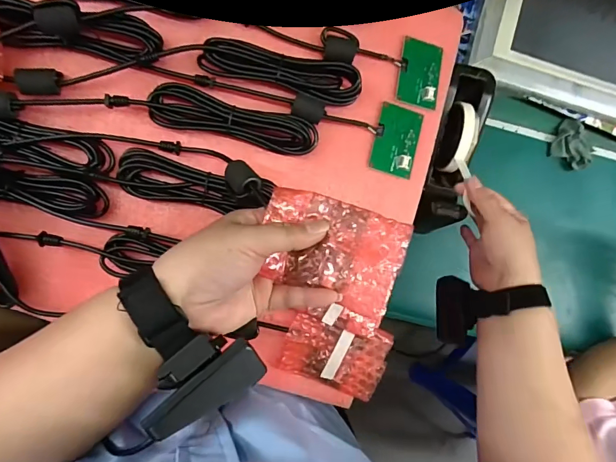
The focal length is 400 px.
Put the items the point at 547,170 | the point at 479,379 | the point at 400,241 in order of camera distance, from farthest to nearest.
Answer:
the point at 547,170 → the point at 479,379 → the point at 400,241

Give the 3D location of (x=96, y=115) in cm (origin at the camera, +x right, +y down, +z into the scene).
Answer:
(-19.2, -10.5, 36.2)

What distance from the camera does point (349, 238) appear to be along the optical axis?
284 mm

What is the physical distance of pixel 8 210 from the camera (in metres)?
0.347

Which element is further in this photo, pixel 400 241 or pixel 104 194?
pixel 104 194

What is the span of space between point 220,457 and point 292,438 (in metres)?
0.043

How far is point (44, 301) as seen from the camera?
364mm

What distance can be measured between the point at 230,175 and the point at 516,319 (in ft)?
0.949

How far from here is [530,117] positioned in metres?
0.590

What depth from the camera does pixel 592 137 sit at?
58.0 centimetres

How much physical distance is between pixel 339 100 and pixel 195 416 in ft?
0.966

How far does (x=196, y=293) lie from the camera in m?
0.242

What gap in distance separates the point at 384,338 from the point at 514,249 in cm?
15.4

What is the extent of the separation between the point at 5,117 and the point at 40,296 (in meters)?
0.159

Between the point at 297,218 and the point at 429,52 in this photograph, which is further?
the point at 429,52

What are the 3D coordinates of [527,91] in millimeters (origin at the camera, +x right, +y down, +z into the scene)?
(310, -197, 563)

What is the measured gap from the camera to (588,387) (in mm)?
599

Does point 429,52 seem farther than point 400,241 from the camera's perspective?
Yes

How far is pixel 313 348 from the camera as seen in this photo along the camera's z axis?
38.3cm

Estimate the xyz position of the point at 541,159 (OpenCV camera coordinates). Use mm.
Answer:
(348, -106, 594)

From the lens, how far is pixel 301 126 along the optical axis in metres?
0.366

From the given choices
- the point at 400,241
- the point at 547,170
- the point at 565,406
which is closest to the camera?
the point at 400,241

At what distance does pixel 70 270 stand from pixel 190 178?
145 mm
